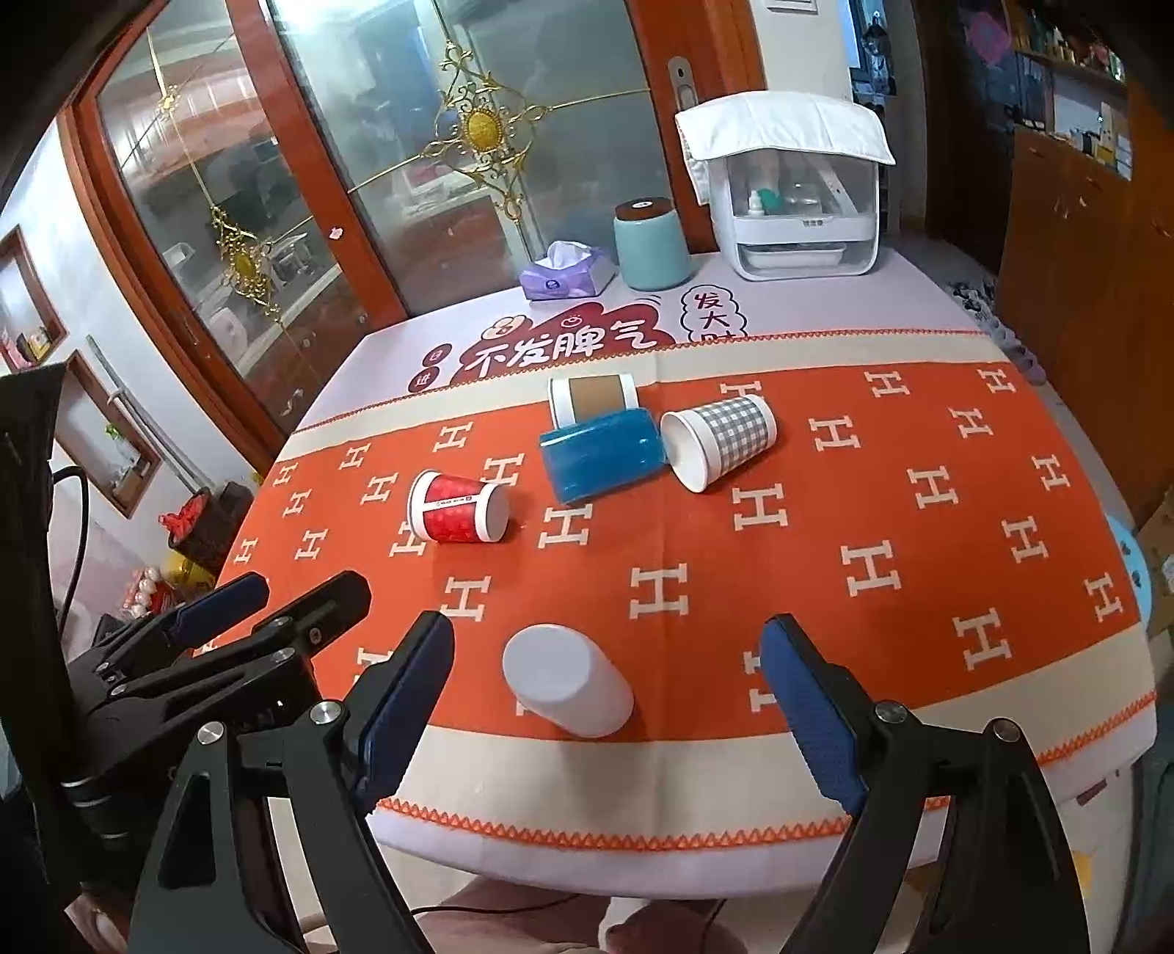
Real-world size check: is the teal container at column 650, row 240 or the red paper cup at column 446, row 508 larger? the teal container
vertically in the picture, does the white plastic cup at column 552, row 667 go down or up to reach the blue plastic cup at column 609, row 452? up
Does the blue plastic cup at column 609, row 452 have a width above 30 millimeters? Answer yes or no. yes
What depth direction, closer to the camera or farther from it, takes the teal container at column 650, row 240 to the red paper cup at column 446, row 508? closer
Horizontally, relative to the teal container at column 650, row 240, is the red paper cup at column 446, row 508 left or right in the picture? left
